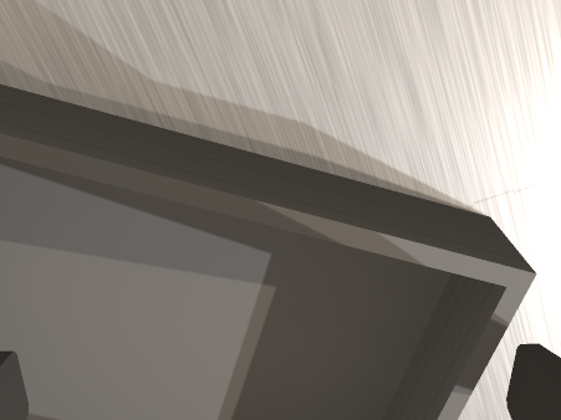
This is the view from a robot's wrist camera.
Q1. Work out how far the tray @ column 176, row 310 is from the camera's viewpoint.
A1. 0.138m

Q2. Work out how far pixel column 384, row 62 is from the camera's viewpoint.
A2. 0.120m

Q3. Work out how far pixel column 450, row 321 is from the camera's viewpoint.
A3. 0.130m

